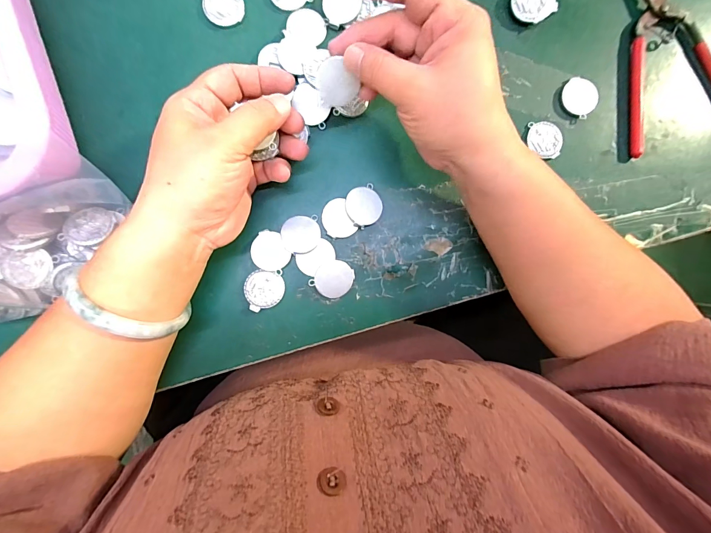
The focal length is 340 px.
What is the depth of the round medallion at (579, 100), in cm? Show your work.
Edge pixels: (579, 76), (579, 118)
Actual size ≈ 3.4 cm
Size in pixels = 118 - 76 = 42 px
Depth = focal length · actual size / size in pixels = 340 · 3.4 / 42 = 27.5 cm
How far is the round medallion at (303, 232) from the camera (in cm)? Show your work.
Edge pixels: (280, 234), (321, 234)
Actual size ≈ 3.0 cm
Size in pixels = 321 - 280 = 41 px
Depth = focal length · actual size / size in pixels = 340 · 3.0 / 41 = 24.9 cm
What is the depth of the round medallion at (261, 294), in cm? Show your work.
Edge pixels: (243, 289), (285, 289)
Actual size ≈ 3.2 cm
Size in pixels = 285 - 243 = 42 px
Depth = focal length · actual size / size in pixels = 340 · 3.2 / 42 = 25.9 cm
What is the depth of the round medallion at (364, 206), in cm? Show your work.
Edge pixels: (362, 186), (362, 227)
Actual size ≈ 3.1 cm
Size in pixels = 227 - 186 = 41 px
Depth = focal length · actual size / size in pixels = 340 · 3.1 / 41 = 25.7 cm
